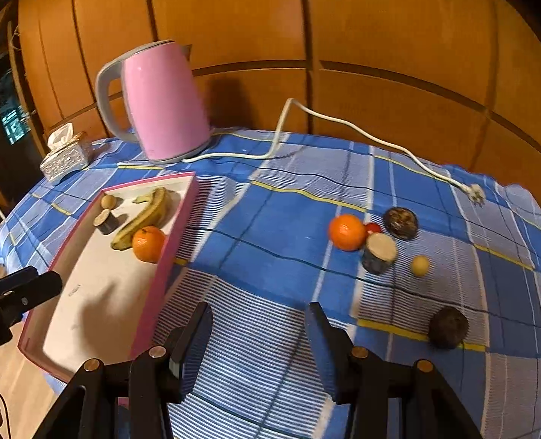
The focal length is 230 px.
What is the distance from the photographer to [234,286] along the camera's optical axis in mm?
206

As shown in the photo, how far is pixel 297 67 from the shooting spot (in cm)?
39.8

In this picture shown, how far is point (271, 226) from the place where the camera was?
0.267m

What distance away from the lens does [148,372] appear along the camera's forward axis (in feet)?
0.183

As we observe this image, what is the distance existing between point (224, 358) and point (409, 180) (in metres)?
0.370

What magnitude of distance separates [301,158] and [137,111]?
30.7 cm

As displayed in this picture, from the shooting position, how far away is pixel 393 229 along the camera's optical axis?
0.246m

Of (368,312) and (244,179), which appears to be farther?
(244,179)

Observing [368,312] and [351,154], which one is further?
[351,154]

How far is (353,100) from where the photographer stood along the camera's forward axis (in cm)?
40.3

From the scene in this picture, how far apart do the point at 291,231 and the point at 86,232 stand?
12.02 inches

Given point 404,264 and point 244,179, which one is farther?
point 244,179

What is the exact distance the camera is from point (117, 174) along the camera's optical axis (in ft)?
1.378

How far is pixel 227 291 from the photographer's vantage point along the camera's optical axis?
7.93 inches

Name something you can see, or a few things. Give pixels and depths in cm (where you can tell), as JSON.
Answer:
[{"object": "pink kettle", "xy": [161, 103], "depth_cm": 33.2}, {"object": "pink-rimmed tray", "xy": [101, 296], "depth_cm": 19.6}, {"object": "plug", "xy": [476, 195]}, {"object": "blue checked cloth", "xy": [282, 284], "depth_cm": 21.1}, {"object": "banana", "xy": [146, 216], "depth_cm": 25.4}, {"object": "small red fruit", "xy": [373, 227], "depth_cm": 23.6}]

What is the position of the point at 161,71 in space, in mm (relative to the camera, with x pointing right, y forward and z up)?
(-177, 300, 257)

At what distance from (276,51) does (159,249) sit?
428 millimetres

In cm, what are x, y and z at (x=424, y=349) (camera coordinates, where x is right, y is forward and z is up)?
(14.2, 14.9, -11.1)
